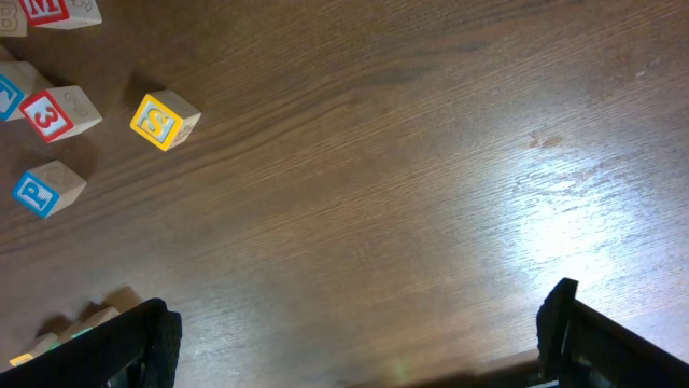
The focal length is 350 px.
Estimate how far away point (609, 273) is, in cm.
30.9
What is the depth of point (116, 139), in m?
0.29
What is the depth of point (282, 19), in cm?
24.8
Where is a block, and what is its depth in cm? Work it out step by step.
Position in the image: (166, 118)
Opposite edges: (149, 141), (179, 97)
Size in pixels = √((179 − 149)² + (141 − 97)²) = 53 px
True size ≈ 3.9 cm
Depth = focal length × true size ÷ size in pixels = 350 × 3.9 ÷ 53 = 25.8 cm
